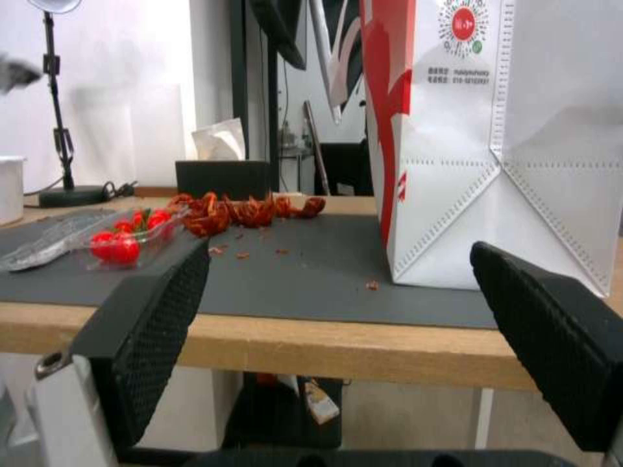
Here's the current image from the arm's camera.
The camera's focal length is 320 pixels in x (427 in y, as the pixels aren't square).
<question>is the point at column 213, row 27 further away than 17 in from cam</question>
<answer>Yes.</answer>
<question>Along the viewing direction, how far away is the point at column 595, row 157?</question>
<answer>28.6 cm.</answer>
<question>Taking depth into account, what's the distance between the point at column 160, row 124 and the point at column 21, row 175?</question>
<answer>33.6 cm.</answer>
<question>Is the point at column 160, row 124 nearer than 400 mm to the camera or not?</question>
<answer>No.</answer>
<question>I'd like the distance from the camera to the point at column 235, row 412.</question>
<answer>126.4 cm.</answer>
